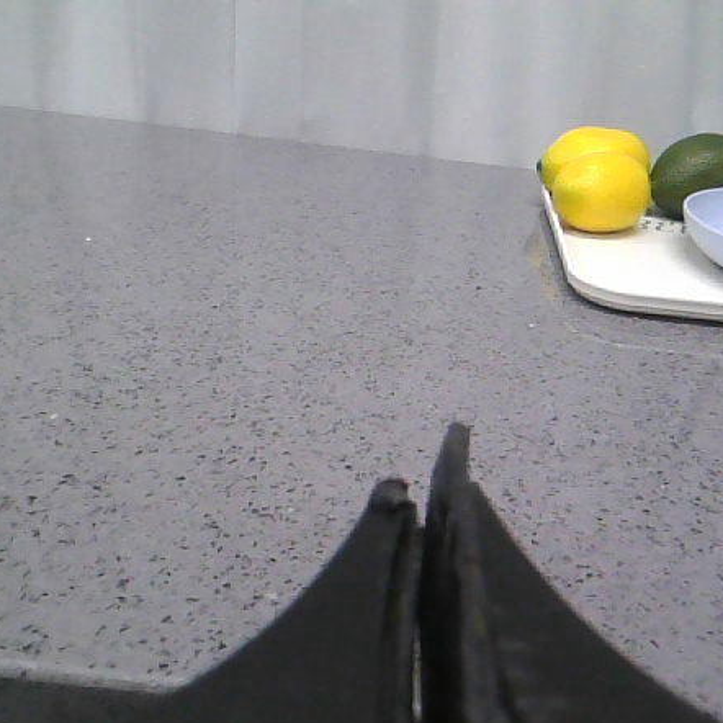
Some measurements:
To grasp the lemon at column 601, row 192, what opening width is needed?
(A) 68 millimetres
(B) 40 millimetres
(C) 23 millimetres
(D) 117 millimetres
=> A
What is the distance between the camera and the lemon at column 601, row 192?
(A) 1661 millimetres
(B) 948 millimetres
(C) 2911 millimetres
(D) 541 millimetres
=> D
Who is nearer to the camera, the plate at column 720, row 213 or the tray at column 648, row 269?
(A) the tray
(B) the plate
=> A
